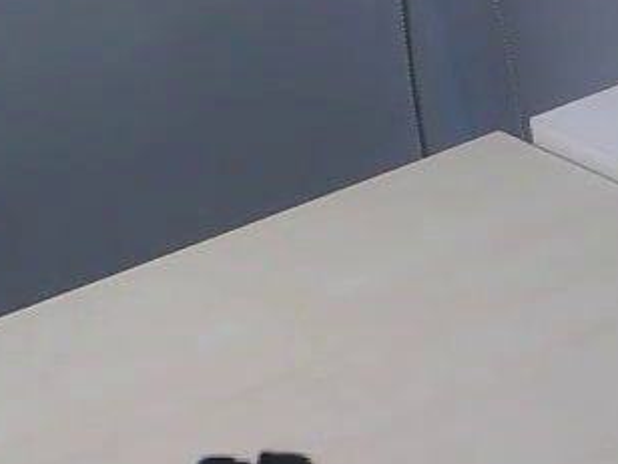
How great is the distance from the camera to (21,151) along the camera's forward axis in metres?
0.930

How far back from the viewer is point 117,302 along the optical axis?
647 mm

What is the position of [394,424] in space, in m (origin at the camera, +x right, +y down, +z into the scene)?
(0.041, 0.092, 0.471)

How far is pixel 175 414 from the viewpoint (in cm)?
51.9

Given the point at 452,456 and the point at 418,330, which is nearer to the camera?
the point at 452,456

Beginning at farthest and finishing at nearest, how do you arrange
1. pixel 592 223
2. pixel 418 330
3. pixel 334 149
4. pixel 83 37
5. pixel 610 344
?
pixel 334 149 → pixel 83 37 → pixel 592 223 → pixel 418 330 → pixel 610 344

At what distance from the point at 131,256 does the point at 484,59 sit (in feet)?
1.385

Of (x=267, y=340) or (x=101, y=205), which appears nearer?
(x=267, y=340)

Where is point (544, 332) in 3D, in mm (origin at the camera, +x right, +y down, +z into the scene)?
(120, 52, 512)

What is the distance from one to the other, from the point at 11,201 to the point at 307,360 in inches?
20.00

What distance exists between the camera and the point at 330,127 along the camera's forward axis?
104.2 cm

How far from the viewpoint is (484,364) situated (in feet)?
1.637

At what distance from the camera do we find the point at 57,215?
38.01 inches

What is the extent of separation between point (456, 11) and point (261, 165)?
9.96 inches

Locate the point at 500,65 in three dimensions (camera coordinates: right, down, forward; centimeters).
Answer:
(20.1, -17.5, 105.9)

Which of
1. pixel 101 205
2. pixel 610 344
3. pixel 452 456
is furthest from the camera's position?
pixel 101 205

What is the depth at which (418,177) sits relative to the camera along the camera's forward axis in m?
0.710

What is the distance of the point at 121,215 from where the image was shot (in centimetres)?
99.0

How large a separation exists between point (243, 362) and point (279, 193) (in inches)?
20.12

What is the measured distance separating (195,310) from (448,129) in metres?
0.541

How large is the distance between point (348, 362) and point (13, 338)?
0.239m

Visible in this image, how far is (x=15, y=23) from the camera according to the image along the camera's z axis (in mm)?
886

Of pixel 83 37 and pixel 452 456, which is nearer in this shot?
pixel 452 456
